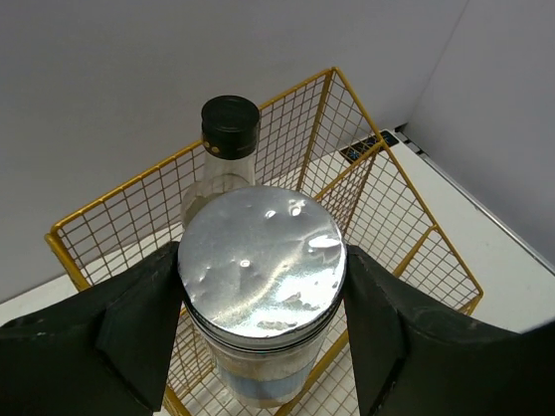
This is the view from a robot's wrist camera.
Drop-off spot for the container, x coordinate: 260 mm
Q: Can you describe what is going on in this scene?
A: A dark gripper is around a container with a shiny silver top, above or inside a gold wire basket. A clear bottle with a black cap is just behind it. The basket is on a white surface near plain grey walls.
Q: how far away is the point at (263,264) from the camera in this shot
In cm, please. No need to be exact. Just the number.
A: 13
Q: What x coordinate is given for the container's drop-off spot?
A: The drop-off spot's x coordinate is given as 260 mm.
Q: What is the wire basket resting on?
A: A white surface.
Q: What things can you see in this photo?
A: I can see a silver-topped container, a black-capped bottle, a gold wire basket, a white surface and two dark gripper fingers.
